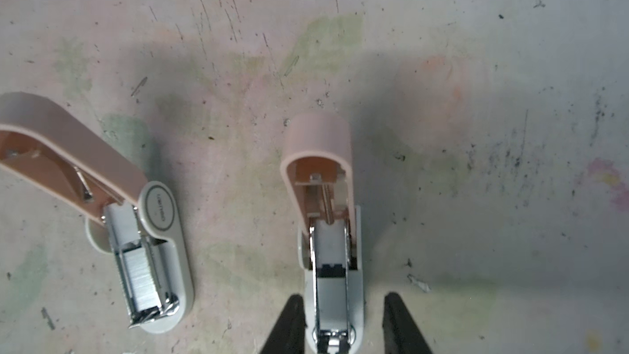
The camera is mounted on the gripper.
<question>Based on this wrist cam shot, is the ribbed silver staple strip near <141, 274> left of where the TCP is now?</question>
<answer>Yes.</answer>
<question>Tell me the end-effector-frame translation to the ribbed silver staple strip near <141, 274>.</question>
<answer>Left 9.1 centimeters, then down 2.8 centimeters, then forward 3.7 centimeters.</answer>
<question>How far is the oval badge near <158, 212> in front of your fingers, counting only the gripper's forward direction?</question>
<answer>5.1 centimeters.</answer>
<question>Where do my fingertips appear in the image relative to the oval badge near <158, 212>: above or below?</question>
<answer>Below.</answer>
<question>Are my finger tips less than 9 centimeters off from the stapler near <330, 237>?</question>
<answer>Yes.</answer>
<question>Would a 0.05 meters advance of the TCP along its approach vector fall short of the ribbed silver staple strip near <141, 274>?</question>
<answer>No.</answer>
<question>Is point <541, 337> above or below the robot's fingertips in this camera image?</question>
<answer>Below.</answer>
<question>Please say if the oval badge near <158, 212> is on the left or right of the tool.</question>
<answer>Left.</answer>
